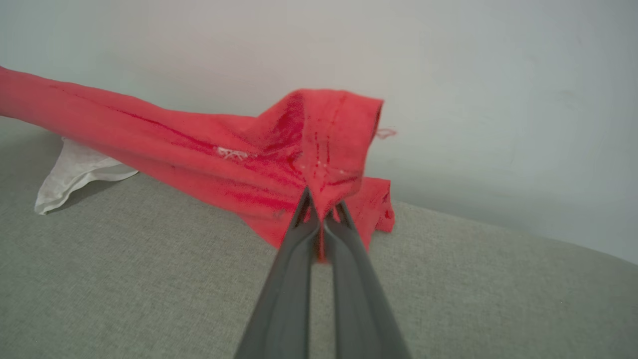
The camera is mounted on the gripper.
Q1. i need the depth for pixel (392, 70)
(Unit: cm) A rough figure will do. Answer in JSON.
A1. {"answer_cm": 27}

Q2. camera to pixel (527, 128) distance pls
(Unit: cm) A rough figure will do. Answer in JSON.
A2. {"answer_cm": 29}

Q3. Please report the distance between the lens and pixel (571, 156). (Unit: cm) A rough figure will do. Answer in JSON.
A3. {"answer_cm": 29}

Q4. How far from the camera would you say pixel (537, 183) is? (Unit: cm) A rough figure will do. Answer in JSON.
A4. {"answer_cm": 33}

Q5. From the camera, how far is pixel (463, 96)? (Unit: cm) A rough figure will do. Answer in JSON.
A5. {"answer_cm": 28}

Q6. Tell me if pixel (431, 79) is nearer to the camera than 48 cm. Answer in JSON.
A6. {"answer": true}

